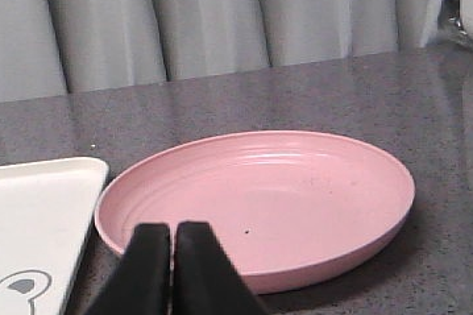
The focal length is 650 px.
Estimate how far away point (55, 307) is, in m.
0.346
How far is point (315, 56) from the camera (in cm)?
81.6
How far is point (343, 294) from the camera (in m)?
0.347
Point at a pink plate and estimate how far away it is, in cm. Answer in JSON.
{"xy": [301, 206], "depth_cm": 43.3}
